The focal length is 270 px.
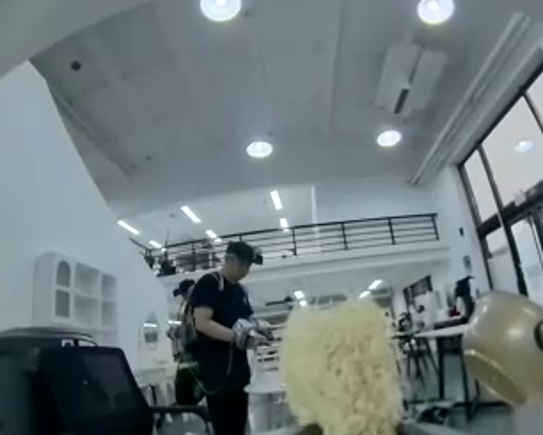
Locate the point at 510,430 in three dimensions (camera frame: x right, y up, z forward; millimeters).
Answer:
(1556, -1381, 938)

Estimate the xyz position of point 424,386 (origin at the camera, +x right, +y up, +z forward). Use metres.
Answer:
(1.902, -2.122, 2.569)

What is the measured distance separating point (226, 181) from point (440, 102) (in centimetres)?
580.2

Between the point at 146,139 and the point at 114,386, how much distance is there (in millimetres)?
6574

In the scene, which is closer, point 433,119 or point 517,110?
point 517,110

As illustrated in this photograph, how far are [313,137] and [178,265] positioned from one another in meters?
4.769

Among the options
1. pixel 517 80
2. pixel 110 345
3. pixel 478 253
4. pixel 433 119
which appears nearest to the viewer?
pixel 110 345

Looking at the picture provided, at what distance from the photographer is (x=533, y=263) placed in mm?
3389

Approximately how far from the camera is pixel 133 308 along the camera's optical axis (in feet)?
11.717

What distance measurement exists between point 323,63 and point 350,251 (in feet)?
13.778

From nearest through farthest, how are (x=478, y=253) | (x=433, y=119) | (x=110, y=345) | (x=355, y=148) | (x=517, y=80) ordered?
(x=110, y=345) < (x=517, y=80) < (x=478, y=253) < (x=433, y=119) < (x=355, y=148)

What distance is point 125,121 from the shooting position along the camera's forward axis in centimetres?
618.2

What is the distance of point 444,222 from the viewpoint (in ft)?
20.287

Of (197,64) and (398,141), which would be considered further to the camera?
(398,141)

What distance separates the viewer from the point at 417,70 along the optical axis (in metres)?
4.642

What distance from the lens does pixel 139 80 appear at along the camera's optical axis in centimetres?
538.5

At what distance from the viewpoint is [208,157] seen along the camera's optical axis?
7284mm

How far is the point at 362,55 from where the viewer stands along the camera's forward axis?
198.64 inches

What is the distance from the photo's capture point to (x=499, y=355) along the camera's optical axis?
0.122 m

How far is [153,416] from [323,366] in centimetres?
151.8

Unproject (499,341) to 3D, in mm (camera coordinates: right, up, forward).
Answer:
(154, -79, 125)

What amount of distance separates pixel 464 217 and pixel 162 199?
8.192 meters
